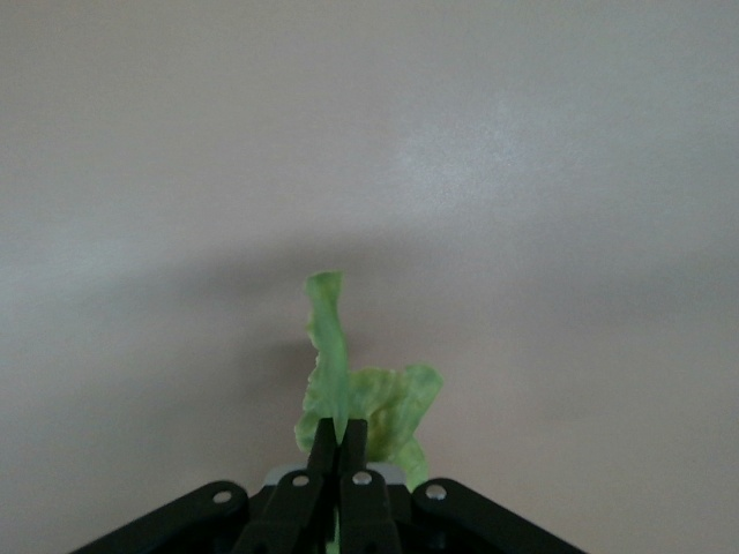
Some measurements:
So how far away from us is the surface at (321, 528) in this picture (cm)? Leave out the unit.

11.7

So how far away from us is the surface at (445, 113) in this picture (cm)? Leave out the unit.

29.5

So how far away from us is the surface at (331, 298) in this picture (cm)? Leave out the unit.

18.1

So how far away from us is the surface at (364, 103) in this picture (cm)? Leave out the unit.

29.5

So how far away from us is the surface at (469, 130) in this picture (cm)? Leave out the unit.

29.6

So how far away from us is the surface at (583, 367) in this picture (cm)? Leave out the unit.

31.4

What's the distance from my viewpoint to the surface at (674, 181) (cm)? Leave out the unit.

29.6

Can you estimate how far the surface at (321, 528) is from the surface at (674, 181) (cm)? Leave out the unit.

30.9

